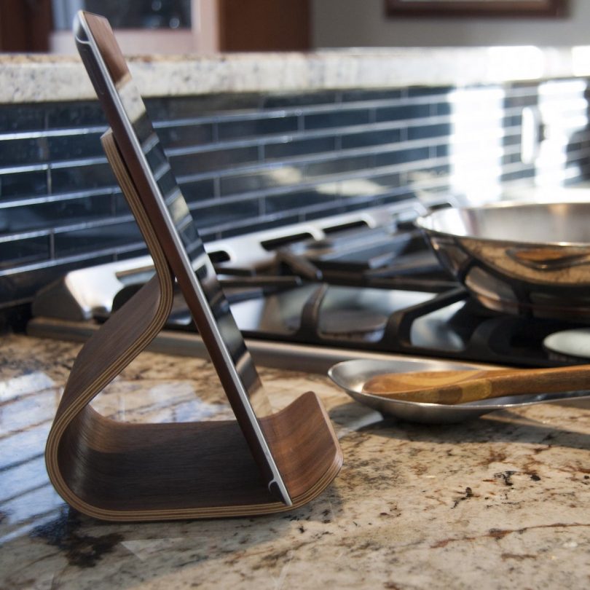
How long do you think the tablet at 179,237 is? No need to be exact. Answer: about 249 mm
